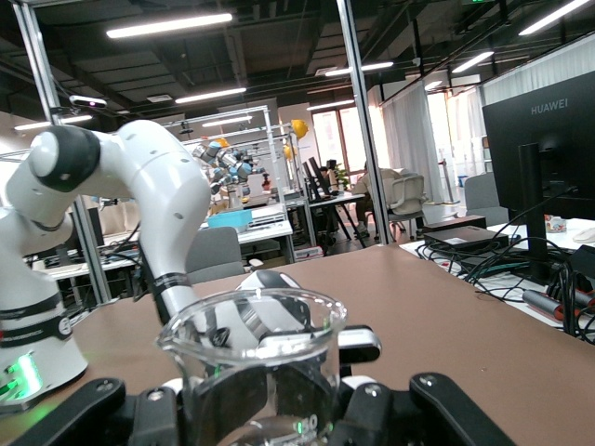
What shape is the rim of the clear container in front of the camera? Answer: The rim is round, with a small pouring spout.
What's the distance from my viewpoint to the point at (544, 332)? Reply in plain English. Answer: The point at (544, 332) sits about 24.8 in away.
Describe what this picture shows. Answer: A clear glass beaker sits between black gripper fingers in front of a brown tabletop, with a white robot arm to the left and an office-like lab with desks, chairs and screens behind.
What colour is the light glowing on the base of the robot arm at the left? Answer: The light is green.
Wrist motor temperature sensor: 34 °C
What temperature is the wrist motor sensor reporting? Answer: The wrist motor sensor is reporting 34 °C.
